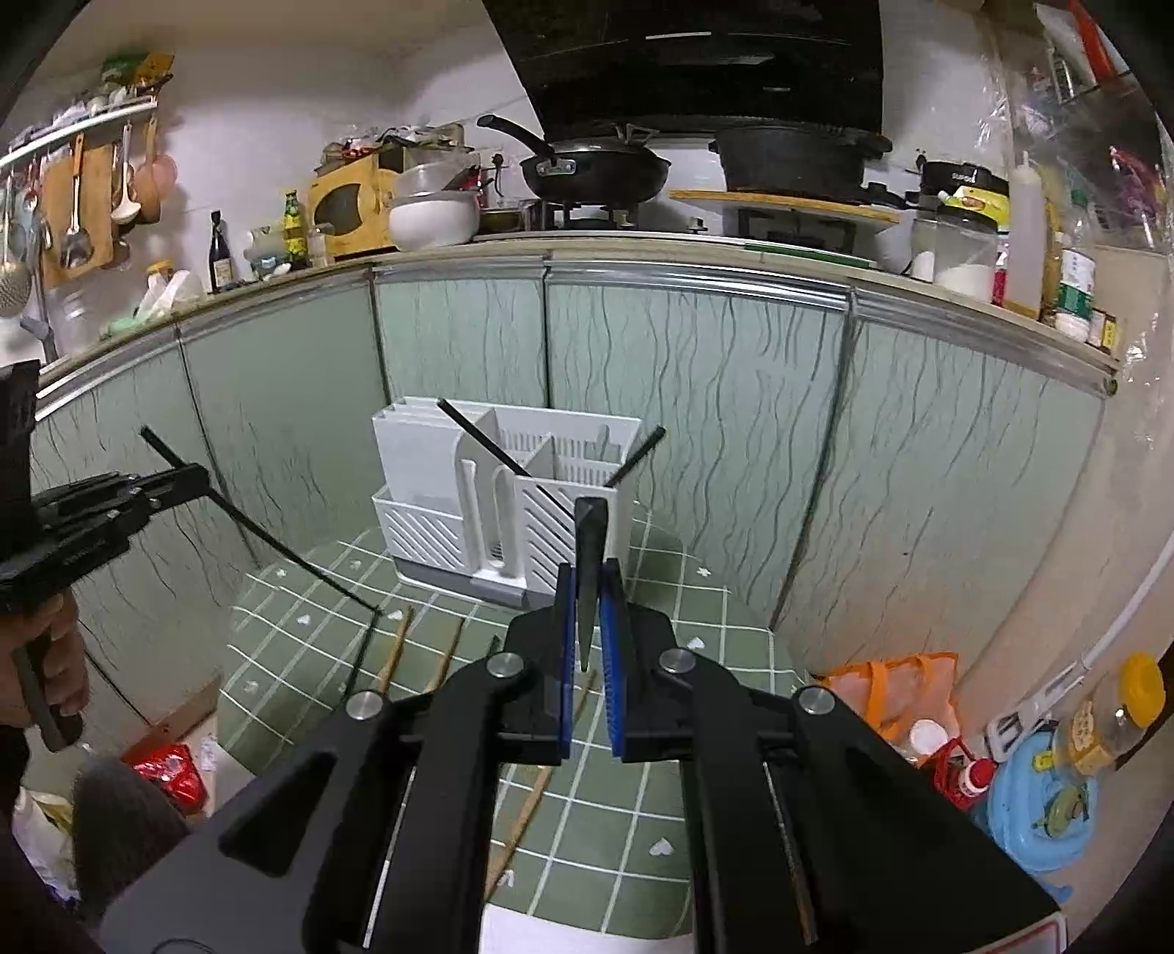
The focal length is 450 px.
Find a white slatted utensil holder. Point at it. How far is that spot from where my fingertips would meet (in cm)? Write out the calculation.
Where the fingertips would meet: pixel (586, 593), depth ≈ 12.9 cm
White slatted utensil holder: pixel (454, 511), depth ≈ 39.6 cm
Ahead = object depth - fingertip depth = 39.6 - 12.9 = 26.7 cm
Right of the fingertips ≈ -11.7 cm
Down from the fingertips ≈ 0.2 cm
Distance = √(ahead² + right² + down²) = √(26.7² + (-11.7)² + 0.2²) = 29.2 cm
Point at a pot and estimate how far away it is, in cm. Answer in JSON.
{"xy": [601, 170], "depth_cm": 72.3}
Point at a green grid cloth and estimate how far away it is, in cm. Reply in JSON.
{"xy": [303, 637], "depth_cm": 37.5}
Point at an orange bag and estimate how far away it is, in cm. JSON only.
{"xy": [894, 693], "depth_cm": 48.7}
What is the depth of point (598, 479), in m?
0.411
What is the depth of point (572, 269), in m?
0.629
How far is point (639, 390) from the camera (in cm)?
66.6
